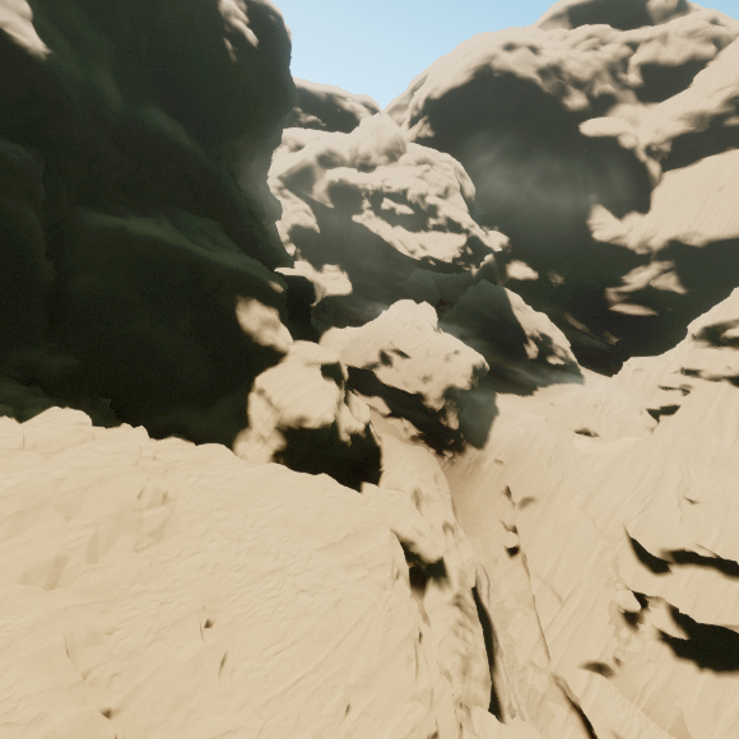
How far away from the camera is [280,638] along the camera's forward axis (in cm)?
1451

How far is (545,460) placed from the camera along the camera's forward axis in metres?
38.2

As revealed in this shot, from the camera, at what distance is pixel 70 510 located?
14941mm

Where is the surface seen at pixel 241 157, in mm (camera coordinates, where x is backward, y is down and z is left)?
(-40046, -20922, 12605)

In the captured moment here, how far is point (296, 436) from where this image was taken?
2646 centimetres

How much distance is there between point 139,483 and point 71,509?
234 centimetres

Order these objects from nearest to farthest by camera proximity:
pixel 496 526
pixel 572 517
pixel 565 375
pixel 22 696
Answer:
pixel 22 696, pixel 572 517, pixel 496 526, pixel 565 375

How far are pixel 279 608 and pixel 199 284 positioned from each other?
22.4 m

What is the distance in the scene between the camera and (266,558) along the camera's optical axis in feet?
55.8

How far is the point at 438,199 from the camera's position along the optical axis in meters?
62.6

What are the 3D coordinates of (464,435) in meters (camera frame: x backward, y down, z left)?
(-44.56, 7.14, -10.39)

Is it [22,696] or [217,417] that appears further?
[217,417]

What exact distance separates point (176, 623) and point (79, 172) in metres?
28.6

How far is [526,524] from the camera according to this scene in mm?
34228

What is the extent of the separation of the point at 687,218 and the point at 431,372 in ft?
211

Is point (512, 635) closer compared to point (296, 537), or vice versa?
point (296, 537)

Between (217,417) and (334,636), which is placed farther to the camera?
(217,417)

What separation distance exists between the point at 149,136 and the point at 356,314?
128ft

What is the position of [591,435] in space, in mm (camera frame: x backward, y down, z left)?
(-41526, 6685, -22756)

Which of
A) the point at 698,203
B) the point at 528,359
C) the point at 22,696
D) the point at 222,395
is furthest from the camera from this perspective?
the point at 698,203

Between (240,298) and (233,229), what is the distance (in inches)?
484

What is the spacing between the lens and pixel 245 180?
137 feet

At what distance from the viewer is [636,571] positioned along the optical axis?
28486 mm
